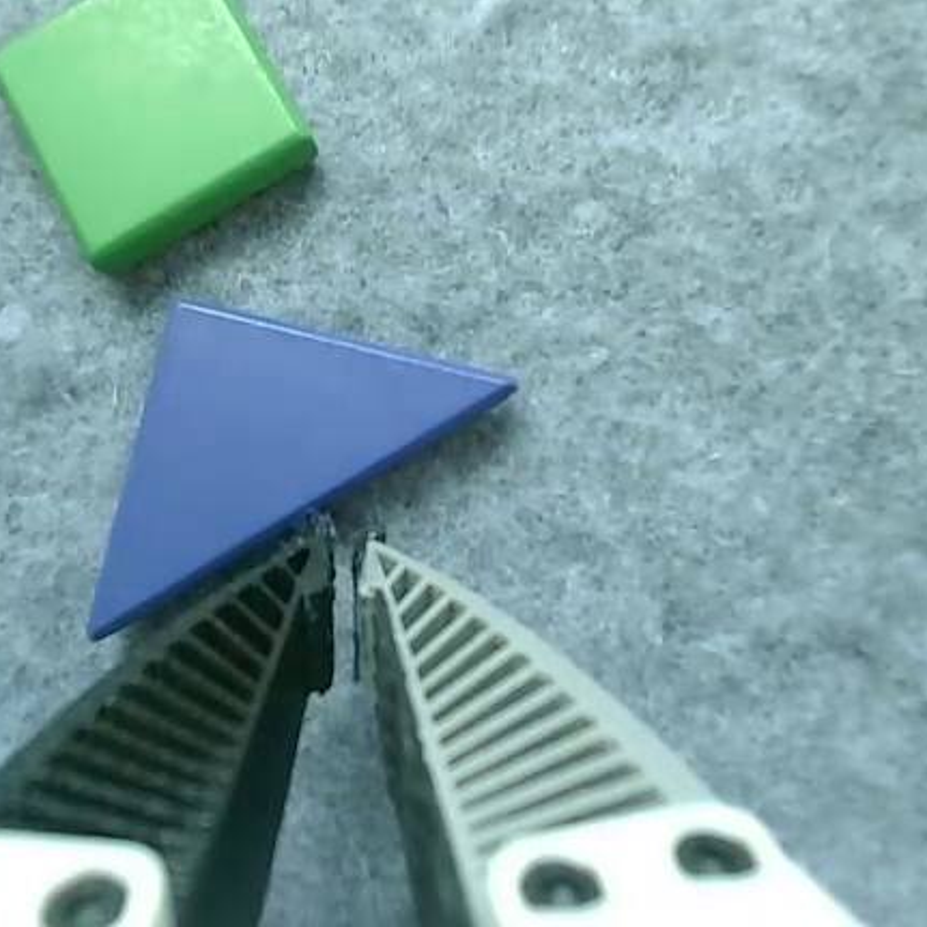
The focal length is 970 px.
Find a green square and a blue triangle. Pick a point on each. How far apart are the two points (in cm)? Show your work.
Green square: pixel (155, 110), depth ≈ 13.4 cm
Blue triangle: pixel (269, 416), depth ≈ 12.7 cm
Offset across the image ≈ 4.5 cm
Depth offset = 13.4 − 12.7 = 0.7 cm
Total distance = √(offset across the image² + depth offset²) = √(4.5² + 0.7²) = 4.6 cm
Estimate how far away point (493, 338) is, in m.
0.135
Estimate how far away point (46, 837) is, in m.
0.074
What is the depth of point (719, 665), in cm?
12.8
